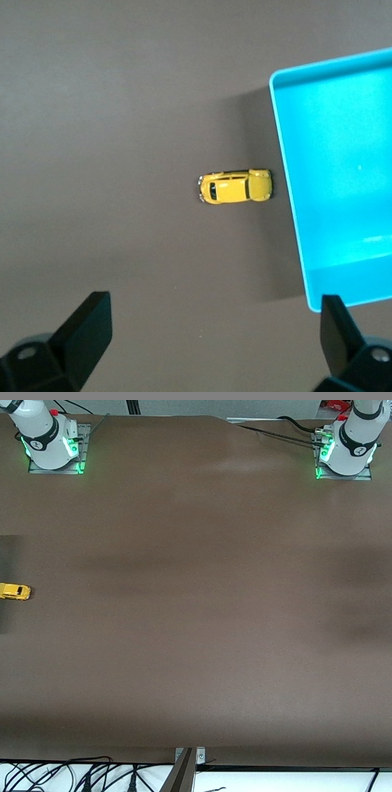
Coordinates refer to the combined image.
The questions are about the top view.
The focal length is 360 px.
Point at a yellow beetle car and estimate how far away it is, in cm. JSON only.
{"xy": [235, 186], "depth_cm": 52.5}
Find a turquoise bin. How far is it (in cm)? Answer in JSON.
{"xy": [379, 170], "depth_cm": 55.7}
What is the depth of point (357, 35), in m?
0.52
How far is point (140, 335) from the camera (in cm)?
59.9
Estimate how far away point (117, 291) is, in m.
0.58
